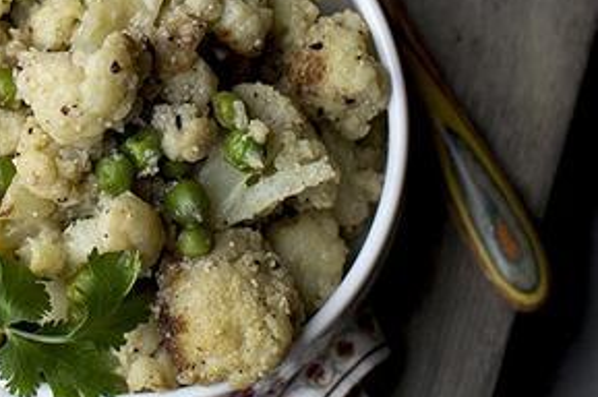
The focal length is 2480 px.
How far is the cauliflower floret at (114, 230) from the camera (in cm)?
65.9
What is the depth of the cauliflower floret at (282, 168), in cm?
67.0
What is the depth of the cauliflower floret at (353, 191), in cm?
69.7
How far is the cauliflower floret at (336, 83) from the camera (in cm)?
68.5
